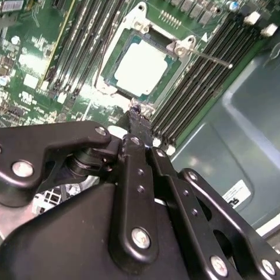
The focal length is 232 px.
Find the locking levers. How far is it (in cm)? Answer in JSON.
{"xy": [210, 56], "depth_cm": 22.6}
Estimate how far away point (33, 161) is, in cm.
7.4
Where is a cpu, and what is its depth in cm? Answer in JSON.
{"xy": [142, 63], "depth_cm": 22.6}
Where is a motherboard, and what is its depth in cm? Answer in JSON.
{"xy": [77, 102], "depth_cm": 25.7}
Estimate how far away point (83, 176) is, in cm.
11.2
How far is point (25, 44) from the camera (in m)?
0.226
